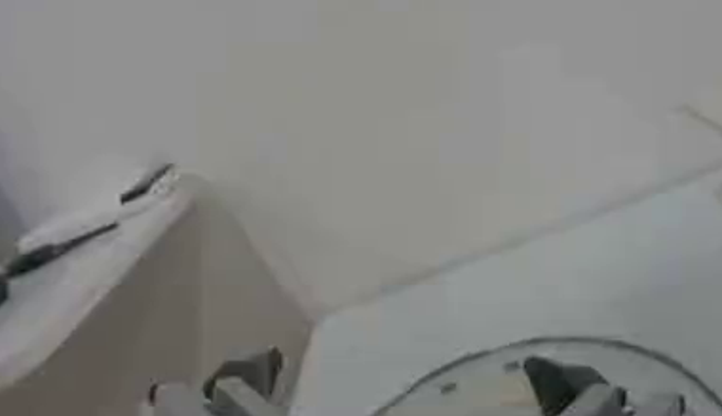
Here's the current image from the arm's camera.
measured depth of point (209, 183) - 28 inches.
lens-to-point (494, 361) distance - 20 inches.
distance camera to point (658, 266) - 21 inches.
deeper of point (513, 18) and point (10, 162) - Point (10, 162).
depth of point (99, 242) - 23 inches.
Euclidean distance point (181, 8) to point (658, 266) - 21 inches.
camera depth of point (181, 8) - 26 inches.
